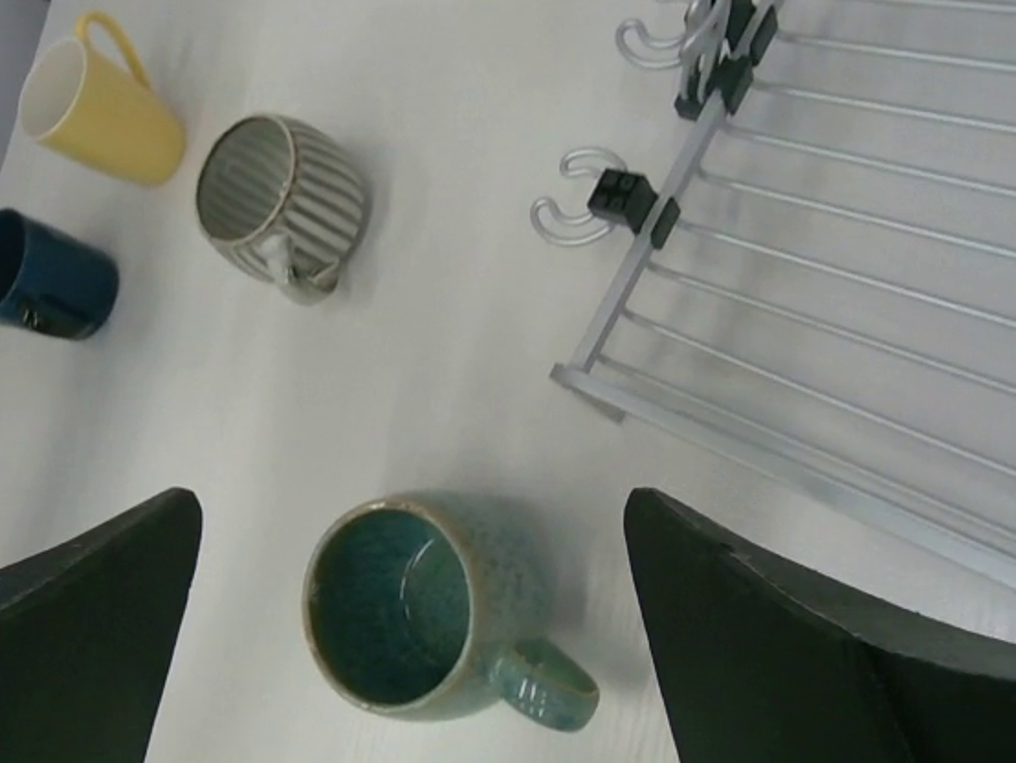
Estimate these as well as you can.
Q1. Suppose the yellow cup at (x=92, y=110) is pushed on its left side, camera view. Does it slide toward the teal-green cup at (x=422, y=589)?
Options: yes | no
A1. yes

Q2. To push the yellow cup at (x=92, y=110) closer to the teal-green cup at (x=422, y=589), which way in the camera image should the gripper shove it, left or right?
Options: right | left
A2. right

